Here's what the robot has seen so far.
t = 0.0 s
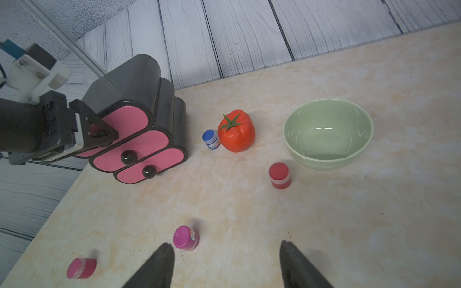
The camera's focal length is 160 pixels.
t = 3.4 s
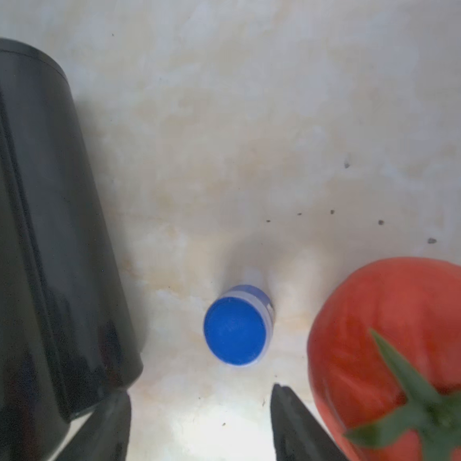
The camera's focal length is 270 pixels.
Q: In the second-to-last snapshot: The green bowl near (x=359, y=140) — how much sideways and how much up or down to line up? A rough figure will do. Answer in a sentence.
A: I'd say 183 mm right and 2 mm up.
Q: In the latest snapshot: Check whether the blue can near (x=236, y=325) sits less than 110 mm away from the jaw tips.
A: yep
